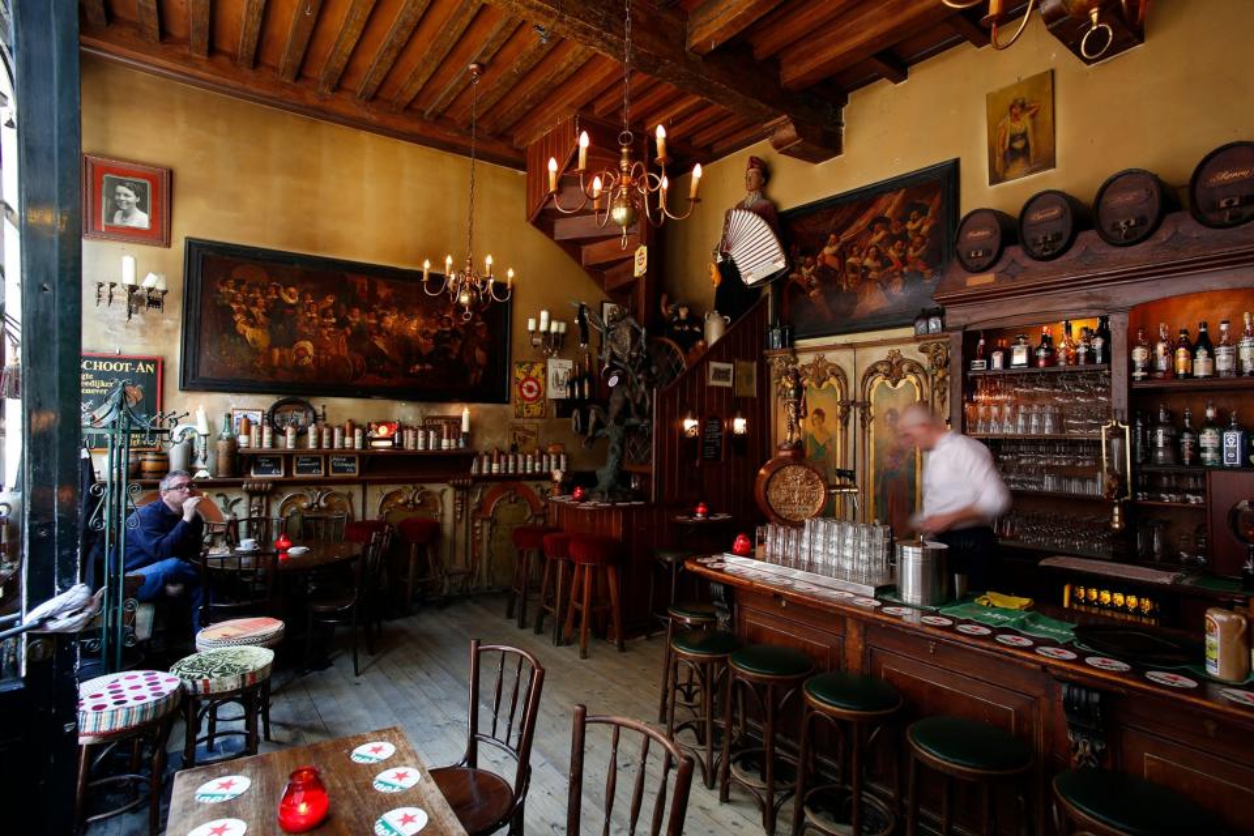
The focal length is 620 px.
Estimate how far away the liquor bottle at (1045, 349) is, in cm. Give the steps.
Endpoints: (1043, 327), (1047, 367)
Actual span ≈ 29.7 cm
Span in pixels = √((1047 - 1043)² + (367 - 327)²) = 40 px
Distance = focal length · actual span / span in pixels = 620 · 29.7 / 40 = 460.4 cm
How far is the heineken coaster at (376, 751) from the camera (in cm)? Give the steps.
Endpoints: (350, 757), (396, 747)
Actual span ≈ 15.4 cm
Span in pixels = √((396 - 350)² + (757 - 747)²) = 47 px
Distance = focal length · actual span / span in pixels = 620 · 15.4 / 47 = 203.1 cm
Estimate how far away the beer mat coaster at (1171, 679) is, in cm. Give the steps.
Endpoints: (1144, 673), (1198, 686)
Actual span ≈ 19.0 cm
Span in pixels = √((1198 - 1144)² + (686 - 673)²) = 56 px
Distance = focal length · actual span / span in pixels = 620 · 19.0 / 56 = 210.4 cm
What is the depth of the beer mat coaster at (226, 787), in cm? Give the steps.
Endpoints: (194, 794), (251, 783)
Actual span ≈ 16.9 cm
Span in pixels = √((251 - 194)² + (794 - 783)²) = 58 px
Distance = focal length · actual span / span in pixels = 620 · 16.9 / 58 = 180.7 cm
